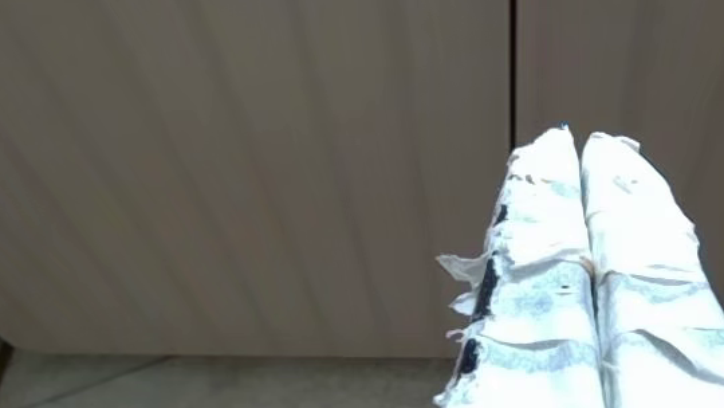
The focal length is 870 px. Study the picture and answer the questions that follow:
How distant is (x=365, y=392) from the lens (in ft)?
2.554

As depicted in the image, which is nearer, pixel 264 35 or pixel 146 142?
pixel 264 35

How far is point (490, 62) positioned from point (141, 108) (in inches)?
7.30

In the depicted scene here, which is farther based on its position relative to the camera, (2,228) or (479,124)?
(2,228)

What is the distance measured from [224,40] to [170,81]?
46mm

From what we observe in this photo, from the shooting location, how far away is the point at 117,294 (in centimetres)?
68.1

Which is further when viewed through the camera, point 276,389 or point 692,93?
point 276,389

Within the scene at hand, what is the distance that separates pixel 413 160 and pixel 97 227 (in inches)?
8.85

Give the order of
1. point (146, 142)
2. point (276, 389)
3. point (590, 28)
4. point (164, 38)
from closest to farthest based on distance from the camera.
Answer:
1. point (590, 28)
2. point (164, 38)
3. point (146, 142)
4. point (276, 389)

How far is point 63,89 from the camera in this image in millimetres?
475

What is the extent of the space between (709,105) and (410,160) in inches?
6.51

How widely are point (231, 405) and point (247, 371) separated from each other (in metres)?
0.034

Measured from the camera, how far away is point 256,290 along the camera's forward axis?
651mm

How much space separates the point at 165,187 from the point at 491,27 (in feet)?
0.778

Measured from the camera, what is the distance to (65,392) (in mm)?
823

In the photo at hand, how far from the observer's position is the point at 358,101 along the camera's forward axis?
455 mm

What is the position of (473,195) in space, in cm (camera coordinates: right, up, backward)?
(6.8, 0.5, -52.1)

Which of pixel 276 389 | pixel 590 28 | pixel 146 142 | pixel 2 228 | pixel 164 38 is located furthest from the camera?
pixel 276 389

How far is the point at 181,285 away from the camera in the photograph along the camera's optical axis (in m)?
0.653

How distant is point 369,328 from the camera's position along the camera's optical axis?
69.0 centimetres

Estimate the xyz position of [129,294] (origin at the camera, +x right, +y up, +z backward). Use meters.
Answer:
(-0.167, -0.067, -0.679)

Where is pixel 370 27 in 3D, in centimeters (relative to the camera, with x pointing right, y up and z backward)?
(0.5, 8.1, -41.0)

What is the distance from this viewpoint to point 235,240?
0.592 metres
